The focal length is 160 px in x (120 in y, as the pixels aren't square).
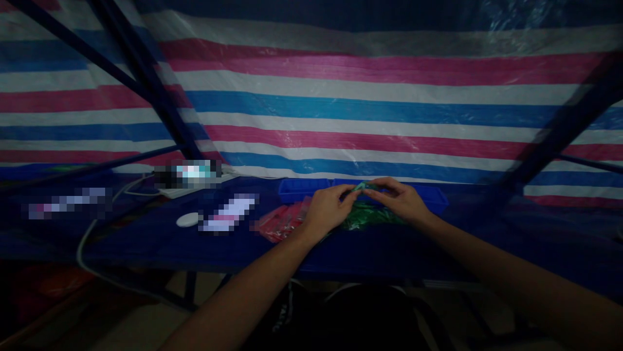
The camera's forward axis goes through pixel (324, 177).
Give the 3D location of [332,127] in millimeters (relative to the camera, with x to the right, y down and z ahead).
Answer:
(27, -220, 530)

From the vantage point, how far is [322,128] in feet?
1.728

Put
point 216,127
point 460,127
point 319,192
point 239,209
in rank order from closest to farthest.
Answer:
point 319,192 < point 239,209 < point 460,127 < point 216,127

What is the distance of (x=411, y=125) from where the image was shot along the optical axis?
1.735 feet

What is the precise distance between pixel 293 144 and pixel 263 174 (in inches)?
8.32

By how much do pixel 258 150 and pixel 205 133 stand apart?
7.07 inches

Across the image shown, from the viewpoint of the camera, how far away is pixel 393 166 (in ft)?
1.981

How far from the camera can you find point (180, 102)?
1.549 feet

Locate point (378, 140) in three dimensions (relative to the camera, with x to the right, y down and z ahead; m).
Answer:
(0.190, -0.175, 0.558)

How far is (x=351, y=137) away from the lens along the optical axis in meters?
0.554

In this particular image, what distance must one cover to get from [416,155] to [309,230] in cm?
52.4

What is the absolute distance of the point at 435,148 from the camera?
0.553 metres

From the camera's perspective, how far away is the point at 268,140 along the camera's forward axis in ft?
1.820

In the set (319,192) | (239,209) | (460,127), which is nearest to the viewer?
(319,192)

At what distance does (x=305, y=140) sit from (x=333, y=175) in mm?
199

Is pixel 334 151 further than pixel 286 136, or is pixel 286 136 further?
pixel 334 151

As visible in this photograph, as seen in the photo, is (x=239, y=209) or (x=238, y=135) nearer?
(x=239, y=209)

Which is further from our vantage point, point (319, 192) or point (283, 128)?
point (283, 128)

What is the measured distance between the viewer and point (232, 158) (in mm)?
640

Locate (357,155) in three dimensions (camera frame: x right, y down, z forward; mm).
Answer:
(121, -108, 582)

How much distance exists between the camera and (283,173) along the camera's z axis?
643 mm

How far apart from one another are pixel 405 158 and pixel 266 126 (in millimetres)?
506

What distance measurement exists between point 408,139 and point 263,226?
0.566 meters
